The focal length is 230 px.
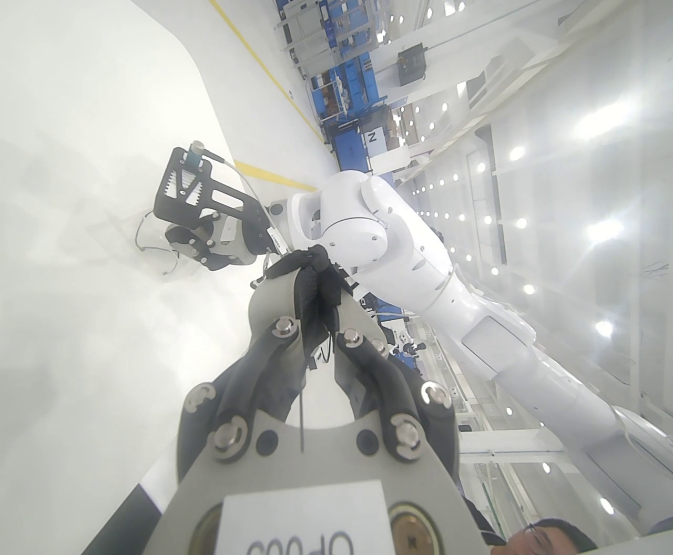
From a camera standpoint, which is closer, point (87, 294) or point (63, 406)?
point (63, 406)

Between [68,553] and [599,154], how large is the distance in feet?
17.738

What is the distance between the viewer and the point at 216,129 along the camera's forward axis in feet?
1.669

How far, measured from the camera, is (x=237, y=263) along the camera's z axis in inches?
11.92

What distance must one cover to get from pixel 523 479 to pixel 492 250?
4.359 m

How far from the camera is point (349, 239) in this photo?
247mm

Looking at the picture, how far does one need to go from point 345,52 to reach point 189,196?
563.5cm

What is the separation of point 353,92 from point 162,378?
5881mm

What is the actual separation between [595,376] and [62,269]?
5950 mm

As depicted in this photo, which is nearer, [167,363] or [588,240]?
[167,363]

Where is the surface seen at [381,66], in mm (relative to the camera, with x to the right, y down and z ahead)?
(1099, -3950, 4431)

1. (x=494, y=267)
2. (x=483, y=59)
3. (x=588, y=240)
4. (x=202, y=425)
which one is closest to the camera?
(x=202, y=425)

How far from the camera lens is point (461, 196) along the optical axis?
5.813 meters

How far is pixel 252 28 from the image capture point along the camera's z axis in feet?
8.816

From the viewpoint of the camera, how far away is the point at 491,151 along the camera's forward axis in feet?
15.710

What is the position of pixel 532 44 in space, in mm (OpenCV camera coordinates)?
(3365, -3723, 3783)

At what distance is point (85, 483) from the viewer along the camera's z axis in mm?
205

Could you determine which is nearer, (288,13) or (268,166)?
(268,166)

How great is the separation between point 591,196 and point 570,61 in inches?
78.84

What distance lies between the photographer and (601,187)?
3.272 meters

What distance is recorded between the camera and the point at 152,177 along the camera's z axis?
335 mm

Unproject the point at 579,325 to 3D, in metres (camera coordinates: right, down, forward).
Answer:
(4.192, 0.816, 3.844)

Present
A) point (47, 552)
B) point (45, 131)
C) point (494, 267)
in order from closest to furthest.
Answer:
point (47, 552) < point (45, 131) < point (494, 267)
